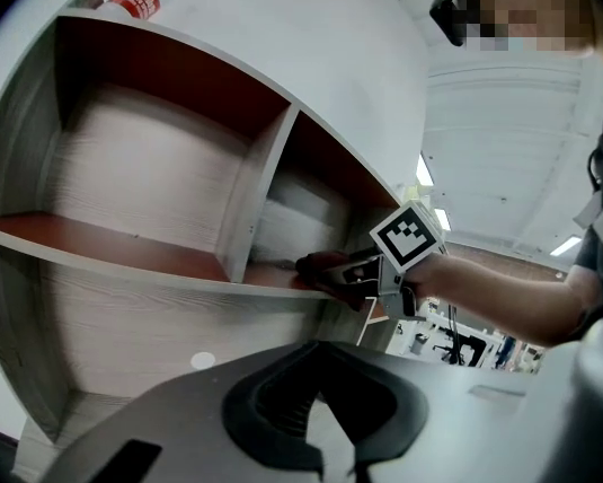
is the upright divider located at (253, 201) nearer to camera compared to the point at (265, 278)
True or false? True.
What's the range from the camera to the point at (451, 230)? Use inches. About 141.4 in.
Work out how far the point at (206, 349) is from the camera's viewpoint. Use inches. About 11.1 in.
